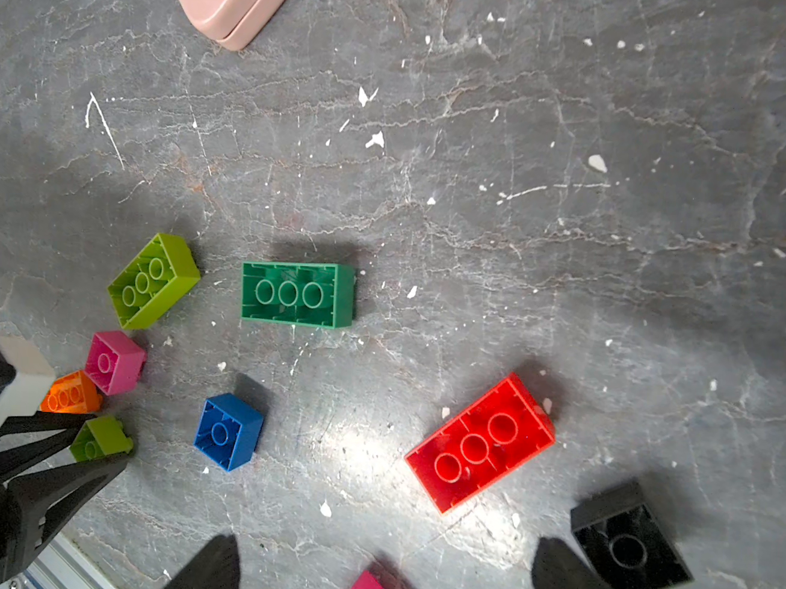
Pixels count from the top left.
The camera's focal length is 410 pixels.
Prompt: What's the left/right, up/down, in/out move that gets the jaws onto the dark green oblong brick near column 298, row 292, in centimetres? Just the number. Use signs: + is left and up and forward.
Response: +5.4, +0.2, +14.5

Prompt: find the forward offset of the longer lime green oblong brick near column 153, row 279 from the fingertips along the gripper's axis
Answer in centimetres. Just the number.
Response: 18.9

Prompt: how much left or right till im lined up with the blue square brick near column 227, row 431
Answer in centimetres. Just the number. Positive means left.
Response: +10.3

Prompt: If you want to line up with the black square brick near column 631, row 550, is it a left or a right move?
Response: right

Prompt: In which direction and by how much should the end effector translate sideways to align with the longer lime green oblong brick near column 153, row 279, in centimetres? Just the number. Positive means left.
Response: +16.0

Prompt: What's the along-axis gap between the gripper tips and the red oblong brick near column 479, row 443, in centimetres? Just the number.
Response: 8.7

Prompt: how far till the fingertips are even with the blue square brick near column 227, row 431
Answer in centimetres. Just the number.
Response: 13.4

Prompt: gripper to the red oblong brick near column 479, row 443: go left or go right?
Response: right

